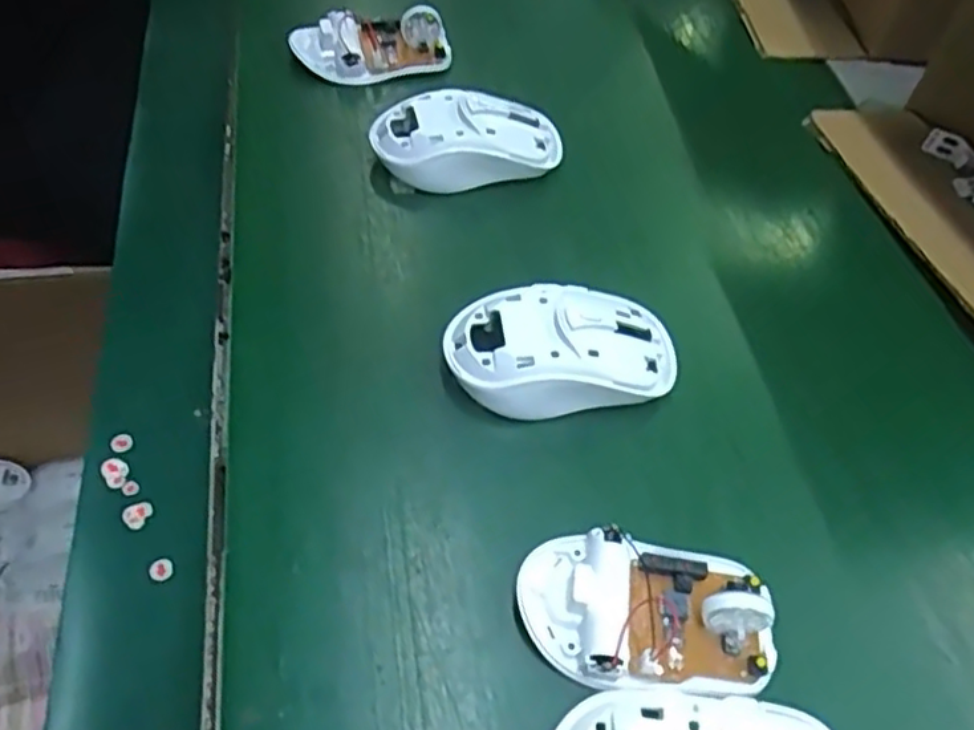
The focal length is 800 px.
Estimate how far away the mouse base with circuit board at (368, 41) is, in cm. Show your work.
Endpoints: (290, 49), (448, 40)
Real span ≈ 9.8 cm
Span in the image = √((448 - 290)² + (49 - 40)²) = 158 px
Depth = focal length × real span / span in the image = 800 × 9.8 / 158 = 49.6 cm
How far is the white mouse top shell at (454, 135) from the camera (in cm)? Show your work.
Endpoints: (376, 157), (551, 121)
Real span ≈ 10.0 cm
Span in the image = √((551 - 376)² + (157 - 121)²) = 179 px
Depth = focal length × real span / span in the image = 800 × 10.0 / 179 = 44.7 cm
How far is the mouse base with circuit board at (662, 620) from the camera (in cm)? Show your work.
Endpoints: (516, 602), (774, 615)
Real span ≈ 9.6 cm
Span in the image = √((774 - 516)² + (615 - 602)²) = 258 px
Depth = focal length × real span / span in the image = 800 × 9.6 / 258 = 29.8 cm
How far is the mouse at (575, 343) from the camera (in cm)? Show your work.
Endpoints: (447, 366), (666, 328)
Real span ≈ 10.1 cm
Span in the image = √((666 - 447)² + (366 - 328)²) = 222 px
Depth = focal length × real span / span in the image = 800 × 10.1 / 222 = 36.4 cm
